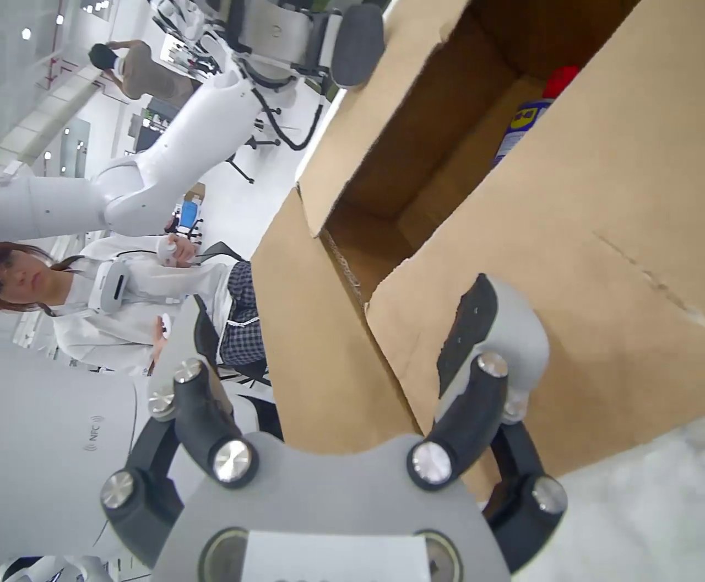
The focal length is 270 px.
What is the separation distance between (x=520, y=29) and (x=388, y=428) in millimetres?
324

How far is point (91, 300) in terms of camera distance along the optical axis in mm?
732

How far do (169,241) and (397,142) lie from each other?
0.87m

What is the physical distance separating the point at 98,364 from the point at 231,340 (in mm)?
383

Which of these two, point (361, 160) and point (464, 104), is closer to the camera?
point (361, 160)

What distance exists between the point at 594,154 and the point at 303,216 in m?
0.22

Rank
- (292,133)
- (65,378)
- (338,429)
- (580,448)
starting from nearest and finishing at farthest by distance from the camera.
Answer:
(580,448), (338,429), (65,378), (292,133)

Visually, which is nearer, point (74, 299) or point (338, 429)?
point (338, 429)

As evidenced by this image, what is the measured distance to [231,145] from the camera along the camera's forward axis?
0.38 m

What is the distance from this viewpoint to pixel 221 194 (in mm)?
3309

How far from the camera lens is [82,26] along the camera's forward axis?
424.6 centimetres

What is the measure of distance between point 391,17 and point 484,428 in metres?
0.29

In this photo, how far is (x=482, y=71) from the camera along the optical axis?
0.859ft

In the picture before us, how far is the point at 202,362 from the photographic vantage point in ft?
0.27

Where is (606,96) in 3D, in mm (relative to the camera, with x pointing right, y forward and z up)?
(102, 88, 71)

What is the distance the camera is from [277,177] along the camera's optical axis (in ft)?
7.08

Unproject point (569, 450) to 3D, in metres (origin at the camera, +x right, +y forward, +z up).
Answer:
(0.085, 0.090, -0.064)

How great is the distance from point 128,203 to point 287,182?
68.25 inches

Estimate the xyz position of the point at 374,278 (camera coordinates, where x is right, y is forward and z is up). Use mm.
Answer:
(27, 226, 2)

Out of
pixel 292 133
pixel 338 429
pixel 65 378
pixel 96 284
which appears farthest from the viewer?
pixel 292 133

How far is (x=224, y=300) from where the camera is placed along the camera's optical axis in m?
0.90

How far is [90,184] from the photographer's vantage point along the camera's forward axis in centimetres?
41.3

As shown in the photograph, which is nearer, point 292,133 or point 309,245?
point 309,245
